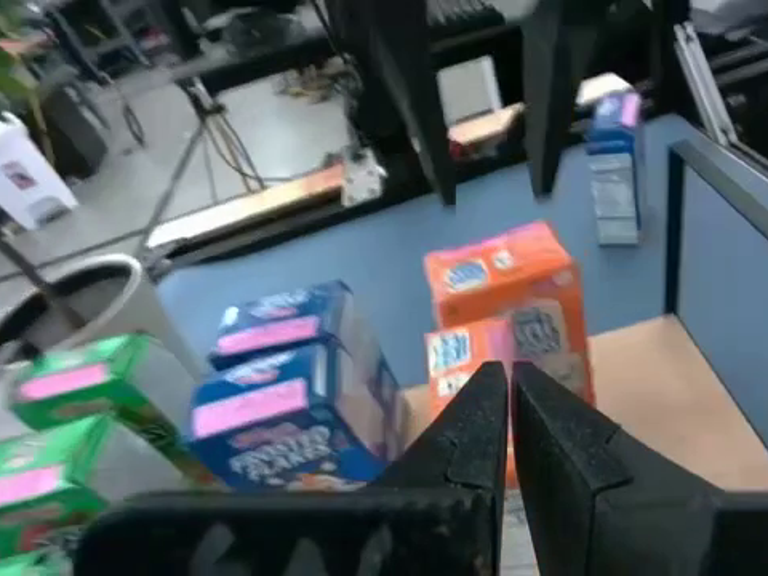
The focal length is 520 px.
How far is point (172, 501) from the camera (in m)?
0.04
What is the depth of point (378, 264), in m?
0.57
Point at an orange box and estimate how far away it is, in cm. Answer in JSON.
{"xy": [476, 343], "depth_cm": 21.9}
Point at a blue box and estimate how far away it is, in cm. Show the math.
Pixel: (290, 431)
Edges: (194, 453), (378, 403)
Apparent span = sqrt((378 - 194)^2 + (453 - 403)^2) = 191 px
Actual span ≈ 8.6 cm
Distance from the camera = focal length * actual span / apparent span = 520 * 8.6 / 191 = 23.4 cm
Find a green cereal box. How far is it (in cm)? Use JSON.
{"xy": [120, 375], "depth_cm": 27.8}
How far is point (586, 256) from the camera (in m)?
0.49
